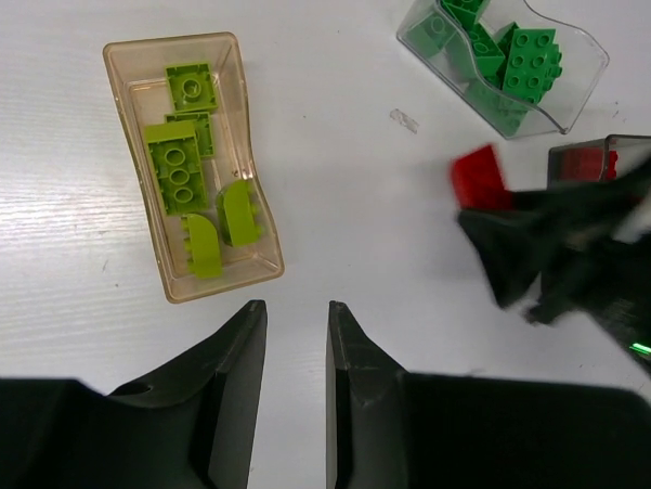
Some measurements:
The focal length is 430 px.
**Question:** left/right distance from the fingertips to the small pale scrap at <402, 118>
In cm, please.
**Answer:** right by 9.1 centimeters

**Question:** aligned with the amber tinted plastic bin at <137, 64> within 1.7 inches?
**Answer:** no

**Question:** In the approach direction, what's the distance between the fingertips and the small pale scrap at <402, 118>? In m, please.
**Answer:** approx. 0.258 meters

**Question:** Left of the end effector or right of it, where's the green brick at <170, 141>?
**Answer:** left

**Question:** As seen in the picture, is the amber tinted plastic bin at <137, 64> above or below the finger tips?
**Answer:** above

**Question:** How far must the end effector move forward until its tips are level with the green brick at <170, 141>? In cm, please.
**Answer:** approx. 15.3 centimeters

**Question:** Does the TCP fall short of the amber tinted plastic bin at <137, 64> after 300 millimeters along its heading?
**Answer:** no

